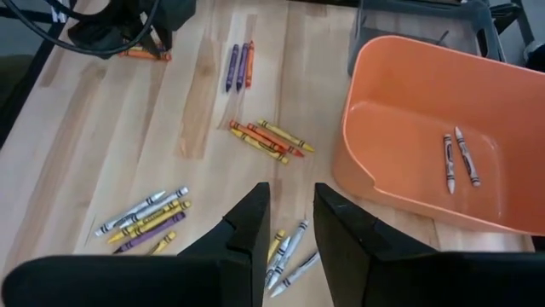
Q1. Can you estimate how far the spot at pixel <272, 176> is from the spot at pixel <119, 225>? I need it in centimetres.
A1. 20.1

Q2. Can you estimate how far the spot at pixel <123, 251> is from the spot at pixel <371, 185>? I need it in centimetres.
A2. 29.7

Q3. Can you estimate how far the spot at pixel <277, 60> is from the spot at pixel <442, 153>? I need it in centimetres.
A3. 28.9

